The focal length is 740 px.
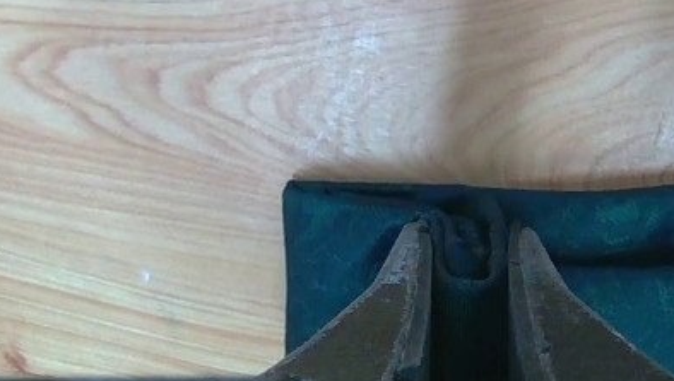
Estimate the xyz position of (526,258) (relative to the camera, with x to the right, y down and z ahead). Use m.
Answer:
(0.031, 0.011, 0.119)

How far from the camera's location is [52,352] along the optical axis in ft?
0.680

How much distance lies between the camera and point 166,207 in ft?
0.602

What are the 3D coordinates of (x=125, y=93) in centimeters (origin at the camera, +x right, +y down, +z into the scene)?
(-4.5, -2.2, 17.4)

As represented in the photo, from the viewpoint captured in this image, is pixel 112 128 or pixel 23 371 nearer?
pixel 112 128

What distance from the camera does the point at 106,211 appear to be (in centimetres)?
18.7

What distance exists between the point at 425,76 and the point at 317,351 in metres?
0.084

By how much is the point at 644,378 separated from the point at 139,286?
14.3 centimetres

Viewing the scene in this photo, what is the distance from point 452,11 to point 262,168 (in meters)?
0.056

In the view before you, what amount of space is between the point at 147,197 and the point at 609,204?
0.106 m

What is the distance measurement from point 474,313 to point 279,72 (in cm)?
6.8

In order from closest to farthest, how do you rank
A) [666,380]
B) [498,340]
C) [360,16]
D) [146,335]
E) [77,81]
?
[666,380], [498,340], [360,16], [77,81], [146,335]

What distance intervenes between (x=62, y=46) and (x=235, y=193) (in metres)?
0.048

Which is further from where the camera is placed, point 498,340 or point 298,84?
point 298,84

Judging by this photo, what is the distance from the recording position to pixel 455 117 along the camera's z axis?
0.522ft

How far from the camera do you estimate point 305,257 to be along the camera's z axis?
176 millimetres

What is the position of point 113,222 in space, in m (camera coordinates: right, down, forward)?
(-0.051, 0.007, 0.188)

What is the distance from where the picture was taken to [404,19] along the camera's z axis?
15.4 cm

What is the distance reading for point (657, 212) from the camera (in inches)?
6.04

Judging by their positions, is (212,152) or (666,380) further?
(212,152)

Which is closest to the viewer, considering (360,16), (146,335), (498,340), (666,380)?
(666,380)

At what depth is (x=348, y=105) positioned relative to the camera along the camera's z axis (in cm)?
16.4

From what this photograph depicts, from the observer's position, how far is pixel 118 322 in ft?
0.653
